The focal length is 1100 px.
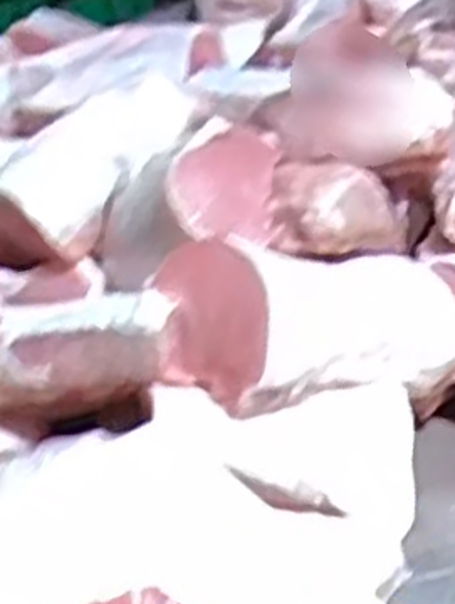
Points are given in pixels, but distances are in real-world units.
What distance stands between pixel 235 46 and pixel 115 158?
335 mm

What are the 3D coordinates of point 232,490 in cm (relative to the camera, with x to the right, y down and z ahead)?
(0.3, 11.4, 66.4)

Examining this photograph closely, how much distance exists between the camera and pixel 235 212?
750mm

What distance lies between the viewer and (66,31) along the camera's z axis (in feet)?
4.229

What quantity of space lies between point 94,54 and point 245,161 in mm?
322

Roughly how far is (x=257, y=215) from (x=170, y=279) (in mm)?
83

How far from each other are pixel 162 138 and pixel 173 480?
0.333m

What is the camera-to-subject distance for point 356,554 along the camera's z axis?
68.1cm

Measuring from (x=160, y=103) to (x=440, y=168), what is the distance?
237mm

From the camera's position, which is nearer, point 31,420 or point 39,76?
point 31,420

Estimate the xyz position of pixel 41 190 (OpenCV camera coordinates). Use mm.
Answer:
(-136, -80, 847)

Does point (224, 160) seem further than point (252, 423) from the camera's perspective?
Yes

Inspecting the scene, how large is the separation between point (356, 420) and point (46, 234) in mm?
276

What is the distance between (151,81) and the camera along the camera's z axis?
959 mm

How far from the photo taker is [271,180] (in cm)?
77.7

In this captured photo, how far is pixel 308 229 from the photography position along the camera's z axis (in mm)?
752

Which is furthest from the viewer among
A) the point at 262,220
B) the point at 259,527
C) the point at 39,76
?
the point at 39,76

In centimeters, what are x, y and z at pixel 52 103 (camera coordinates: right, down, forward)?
(-15.2, -17.2, 102.2)

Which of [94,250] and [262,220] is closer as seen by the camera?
[262,220]

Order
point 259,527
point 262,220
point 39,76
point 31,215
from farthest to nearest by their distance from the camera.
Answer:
1. point 39,76
2. point 31,215
3. point 262,220
4. point 259,527

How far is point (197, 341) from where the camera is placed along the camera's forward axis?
70.5cm

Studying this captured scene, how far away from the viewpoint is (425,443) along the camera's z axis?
0.844 m

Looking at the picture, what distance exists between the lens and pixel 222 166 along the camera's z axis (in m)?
0.771
